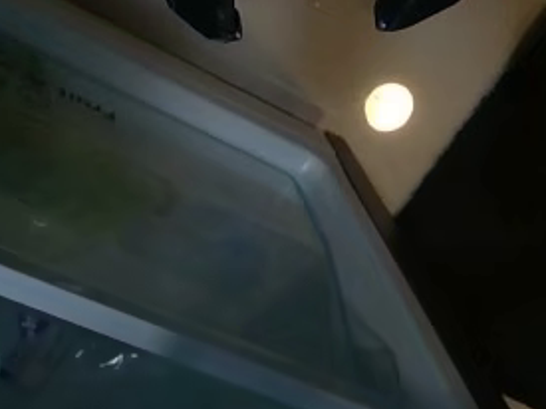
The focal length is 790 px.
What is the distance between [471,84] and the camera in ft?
2.408

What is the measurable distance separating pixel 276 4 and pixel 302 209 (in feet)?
0.620

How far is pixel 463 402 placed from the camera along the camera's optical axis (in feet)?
1.272

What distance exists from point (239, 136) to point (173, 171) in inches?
4.00

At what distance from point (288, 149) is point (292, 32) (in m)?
0.114

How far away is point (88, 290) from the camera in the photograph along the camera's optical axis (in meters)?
0.348

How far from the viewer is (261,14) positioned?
2.222 feet

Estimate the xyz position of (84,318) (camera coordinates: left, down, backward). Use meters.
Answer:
(0.082, 0.049, -0.344)

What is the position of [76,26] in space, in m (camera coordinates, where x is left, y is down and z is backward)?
(0.150, -0.136, -0.586)

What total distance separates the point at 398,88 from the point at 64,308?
18.21 inches

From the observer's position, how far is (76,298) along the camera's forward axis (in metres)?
0.339

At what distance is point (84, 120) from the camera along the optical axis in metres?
0.542

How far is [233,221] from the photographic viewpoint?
53.1 cm

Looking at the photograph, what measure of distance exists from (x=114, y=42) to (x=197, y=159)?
11.6 cm

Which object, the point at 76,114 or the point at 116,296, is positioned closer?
the point at 116,296

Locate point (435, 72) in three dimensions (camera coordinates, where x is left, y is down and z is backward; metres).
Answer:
(-0.150, -0.123, -0.727)

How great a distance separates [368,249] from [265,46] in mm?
241

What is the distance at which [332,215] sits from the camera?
589 mm

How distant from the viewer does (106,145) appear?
1.732 ft
